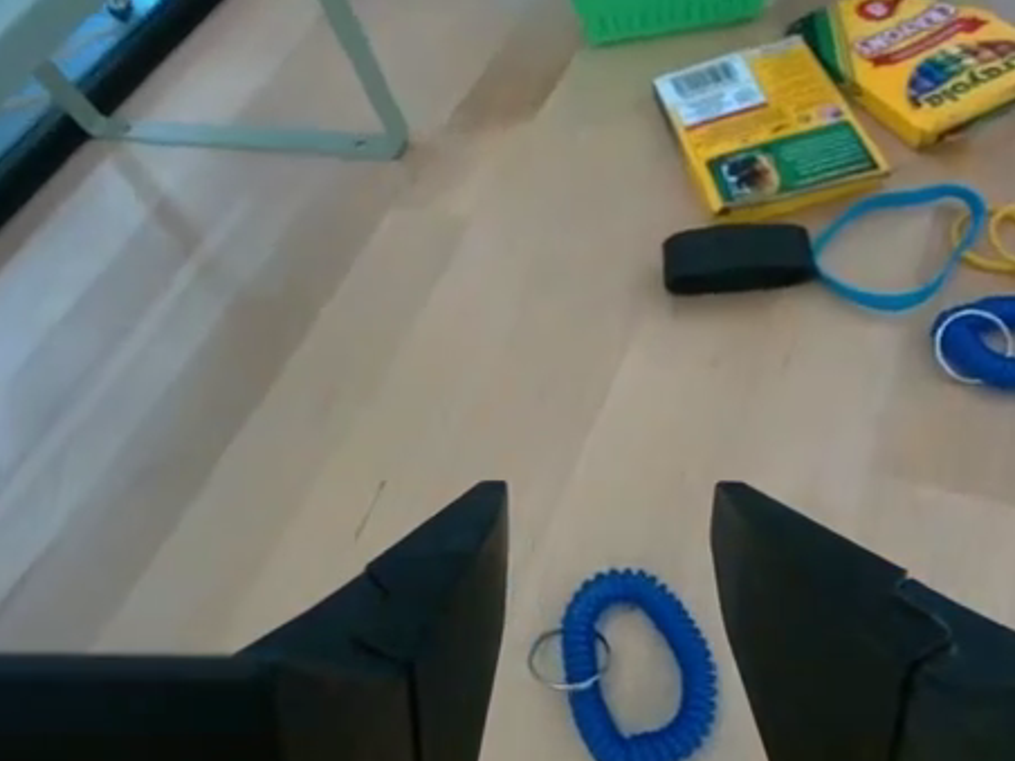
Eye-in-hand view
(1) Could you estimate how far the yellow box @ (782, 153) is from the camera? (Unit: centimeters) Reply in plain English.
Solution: Relative to the camera, the yellow box @ (782, 153) sits at a depth of 30.2 cm.
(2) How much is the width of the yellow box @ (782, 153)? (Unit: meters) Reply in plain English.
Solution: In reality, the yellow box @ (782, 153) is 0.072 m wide.
